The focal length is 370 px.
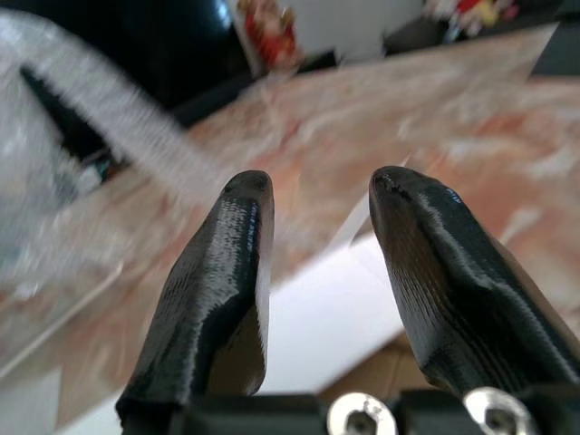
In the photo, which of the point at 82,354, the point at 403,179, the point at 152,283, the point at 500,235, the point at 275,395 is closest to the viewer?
the point at 275,395

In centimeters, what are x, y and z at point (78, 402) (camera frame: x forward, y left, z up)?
(23.2, 13.3, -11.7)

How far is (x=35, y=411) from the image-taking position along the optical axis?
0.24 meters

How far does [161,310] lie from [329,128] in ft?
1.72

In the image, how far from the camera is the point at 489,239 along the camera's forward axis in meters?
0.06

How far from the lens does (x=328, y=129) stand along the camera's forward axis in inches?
21.86

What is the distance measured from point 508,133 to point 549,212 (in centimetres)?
14.0

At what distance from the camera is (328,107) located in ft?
2.22

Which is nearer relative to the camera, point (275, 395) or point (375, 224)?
point (275, 395)

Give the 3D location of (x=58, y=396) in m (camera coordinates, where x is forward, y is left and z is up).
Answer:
(0.244, 0.153, -0.119)

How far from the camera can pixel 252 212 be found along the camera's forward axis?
0.07 m

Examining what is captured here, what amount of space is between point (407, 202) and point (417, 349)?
0.100ft

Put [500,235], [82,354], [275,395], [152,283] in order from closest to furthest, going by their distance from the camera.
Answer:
[275,395]
[500,235]
[82,354]
[152,283]

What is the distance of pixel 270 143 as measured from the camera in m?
0.60

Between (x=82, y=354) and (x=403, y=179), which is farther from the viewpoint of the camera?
(x=82, y=354)

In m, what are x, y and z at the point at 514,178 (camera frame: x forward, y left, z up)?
(0.278, -0.171, 0.029)

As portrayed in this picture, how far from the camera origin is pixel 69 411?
227 mm

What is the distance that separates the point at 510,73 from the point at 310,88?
0.50 metres

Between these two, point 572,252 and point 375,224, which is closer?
point 375,224

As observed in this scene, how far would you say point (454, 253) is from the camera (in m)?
0.06

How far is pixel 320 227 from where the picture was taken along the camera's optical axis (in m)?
0.31

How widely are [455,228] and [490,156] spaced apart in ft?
0.98

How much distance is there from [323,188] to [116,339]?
0.23m
